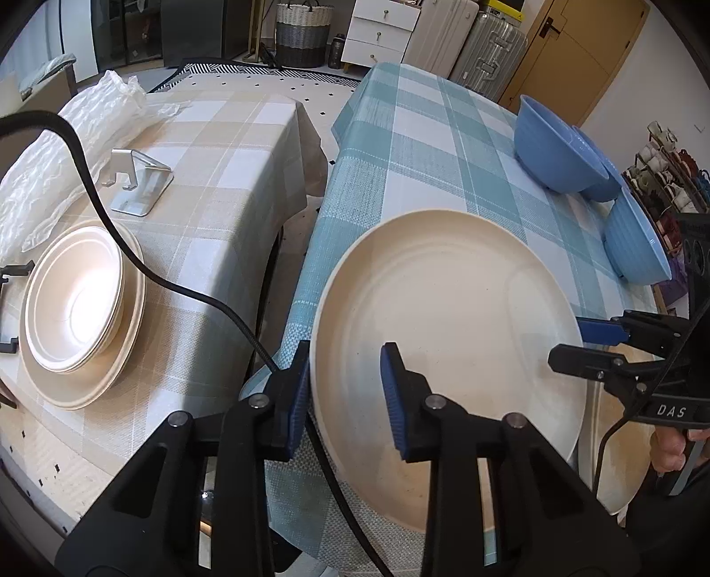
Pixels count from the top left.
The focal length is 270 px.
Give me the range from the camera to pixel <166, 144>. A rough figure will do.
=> 367 mm
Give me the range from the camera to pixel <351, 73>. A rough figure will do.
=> 1649 mm
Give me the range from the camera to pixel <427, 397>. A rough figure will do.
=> 79 mm
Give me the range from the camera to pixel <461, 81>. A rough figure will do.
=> 1457 mm
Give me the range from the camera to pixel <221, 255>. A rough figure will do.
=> 295 mm
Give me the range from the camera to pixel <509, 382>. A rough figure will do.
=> 164 mm
